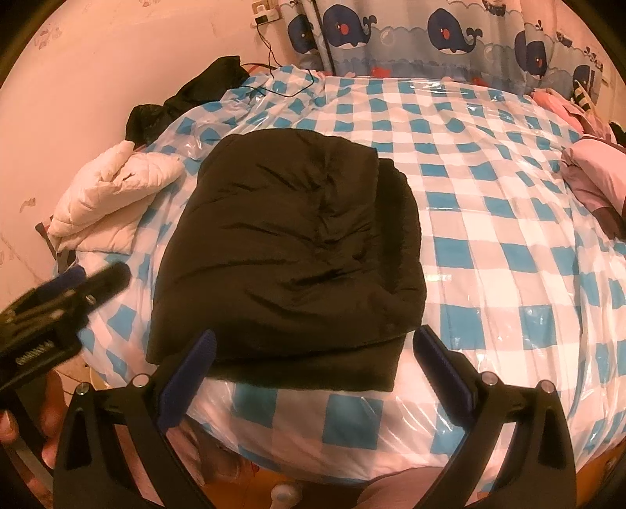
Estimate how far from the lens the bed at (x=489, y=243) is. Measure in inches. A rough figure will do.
12
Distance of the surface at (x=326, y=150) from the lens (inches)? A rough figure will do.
11
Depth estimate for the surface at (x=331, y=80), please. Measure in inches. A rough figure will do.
30
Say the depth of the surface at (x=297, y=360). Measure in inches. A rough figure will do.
9
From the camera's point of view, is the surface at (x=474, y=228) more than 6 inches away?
yes
